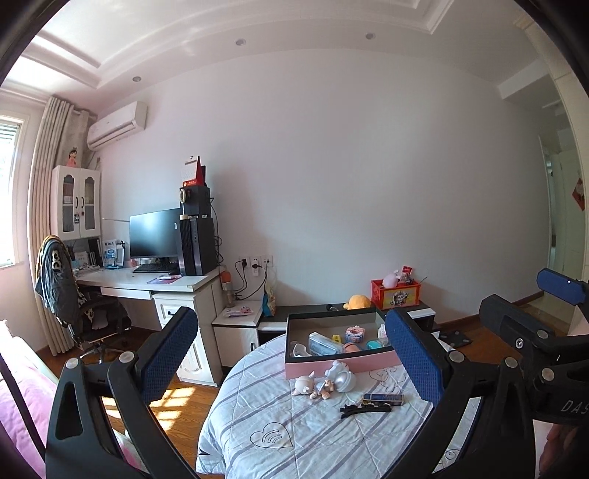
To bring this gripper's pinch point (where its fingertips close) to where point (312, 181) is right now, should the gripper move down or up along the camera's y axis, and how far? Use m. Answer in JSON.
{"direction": "up", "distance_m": 0.482}

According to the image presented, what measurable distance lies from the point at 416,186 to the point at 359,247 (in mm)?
685

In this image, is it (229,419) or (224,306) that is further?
(224,306)

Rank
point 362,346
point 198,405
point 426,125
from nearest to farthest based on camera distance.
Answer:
point 362,346, point 198,405, point 426,125

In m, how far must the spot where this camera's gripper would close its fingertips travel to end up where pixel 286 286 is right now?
1.569

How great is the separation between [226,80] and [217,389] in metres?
2.423

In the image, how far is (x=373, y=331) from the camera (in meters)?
0.601

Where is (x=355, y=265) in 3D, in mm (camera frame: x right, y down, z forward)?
(488, 164, 1626)

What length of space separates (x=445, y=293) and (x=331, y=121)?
5.649 ft

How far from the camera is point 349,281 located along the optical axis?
64.54 inches

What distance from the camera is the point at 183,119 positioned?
1624mm

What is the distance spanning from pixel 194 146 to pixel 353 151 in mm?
1270

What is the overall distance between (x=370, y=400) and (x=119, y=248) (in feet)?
7.511

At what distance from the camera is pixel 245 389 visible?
0.392 meters

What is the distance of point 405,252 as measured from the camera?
1.592m

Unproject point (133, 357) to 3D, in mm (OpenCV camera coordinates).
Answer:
(-59, 43, 62)

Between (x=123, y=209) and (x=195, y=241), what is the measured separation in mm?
1128

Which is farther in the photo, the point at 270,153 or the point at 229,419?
the point at 270,153

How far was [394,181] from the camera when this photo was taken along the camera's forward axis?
1.557m

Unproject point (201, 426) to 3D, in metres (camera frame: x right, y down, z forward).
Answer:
(-0.484, 1.005, 0.865)

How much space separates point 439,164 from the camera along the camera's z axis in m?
1.512

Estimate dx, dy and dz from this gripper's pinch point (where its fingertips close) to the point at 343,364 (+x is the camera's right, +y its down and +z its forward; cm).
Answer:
(11.1, 21.4, 27.9)

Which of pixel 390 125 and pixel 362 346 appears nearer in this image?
pixel 362 346

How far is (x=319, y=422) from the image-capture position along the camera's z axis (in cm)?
29.8

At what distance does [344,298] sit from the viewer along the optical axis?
1652mm

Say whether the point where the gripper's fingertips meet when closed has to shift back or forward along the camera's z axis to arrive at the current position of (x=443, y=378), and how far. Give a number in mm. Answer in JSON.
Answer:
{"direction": "back", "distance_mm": 76}

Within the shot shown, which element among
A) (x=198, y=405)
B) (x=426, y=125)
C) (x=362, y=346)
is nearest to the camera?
(x=362, y=346)
